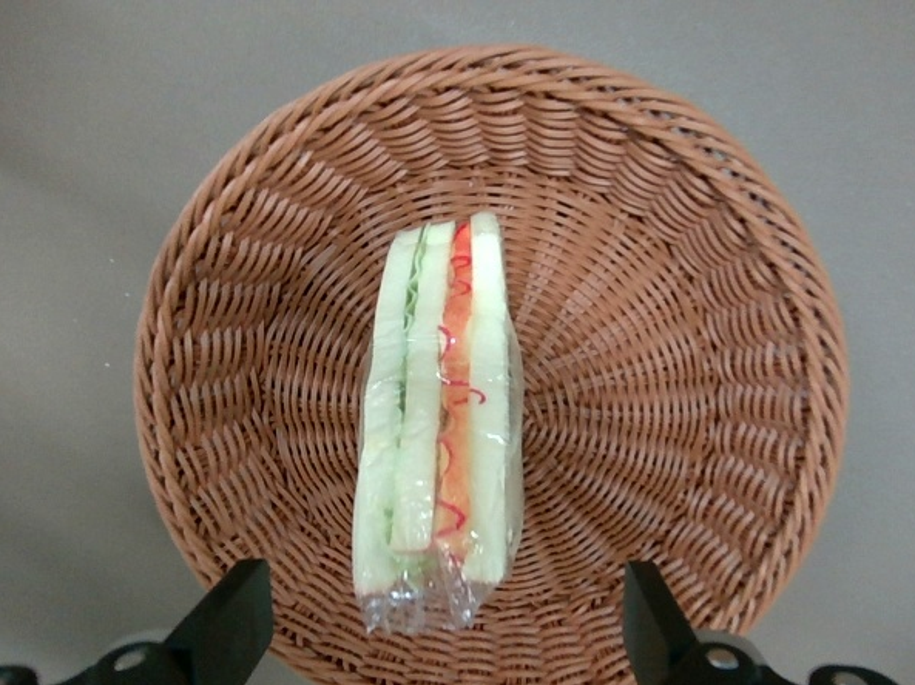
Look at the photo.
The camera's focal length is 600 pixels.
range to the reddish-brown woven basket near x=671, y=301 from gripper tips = 166 millimetres
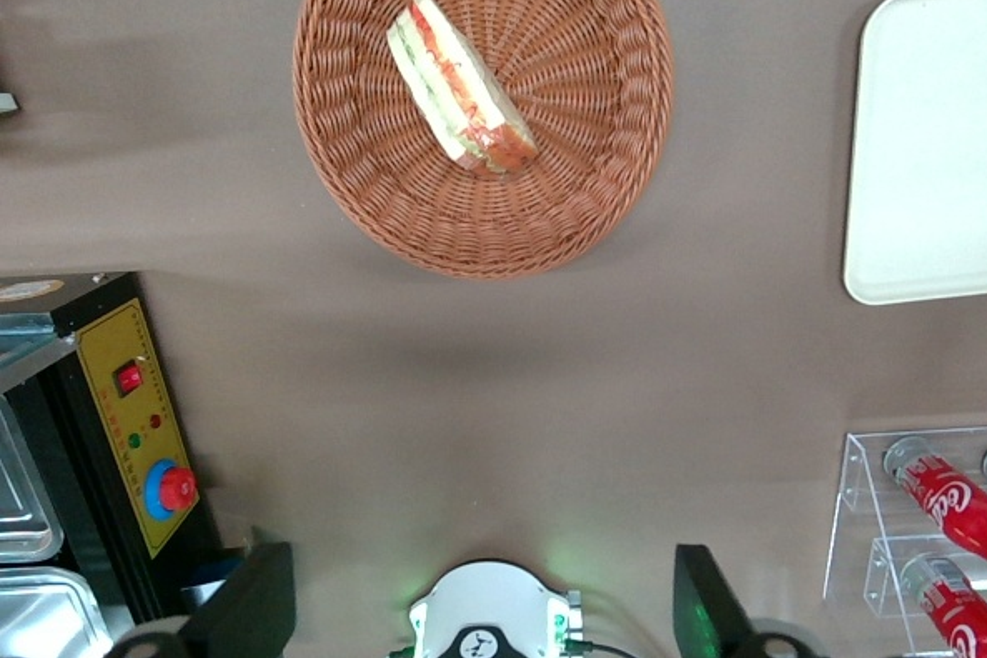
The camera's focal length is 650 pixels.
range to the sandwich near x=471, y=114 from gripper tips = 349 millimetres
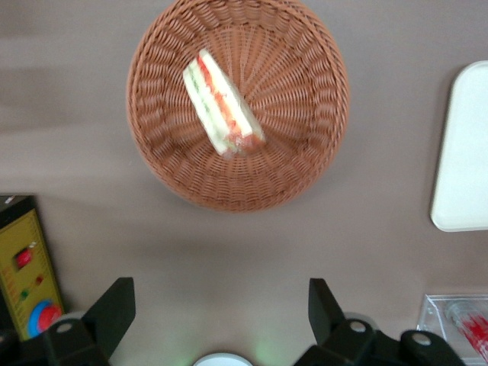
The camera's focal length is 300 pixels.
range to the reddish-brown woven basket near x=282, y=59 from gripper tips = 335 millimetres
